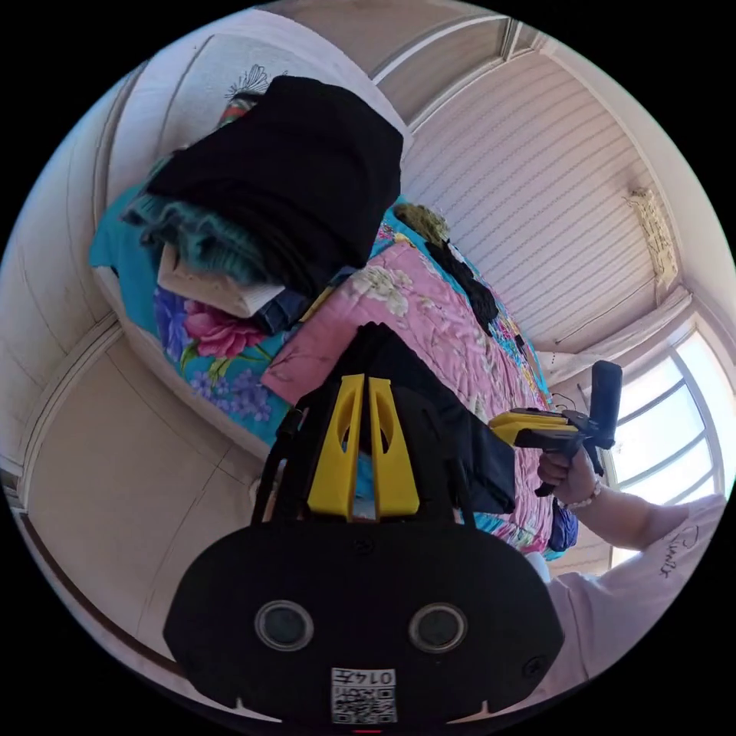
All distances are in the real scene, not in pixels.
### How far from the spot at (269,197) is the spot at (236,203)?
28 millimetres

### How far back from the lens is the spot at (186,461)?
521 millimetres

### closer one? the spot at (427,235) / the spot at (269,197)
the spot at (269,197)

### distance camera the spot at (209,286)
187 millimetres

### Give an estimate of the distance between the spot at (518,363) and the spot at (209,286).
1469 millimetres

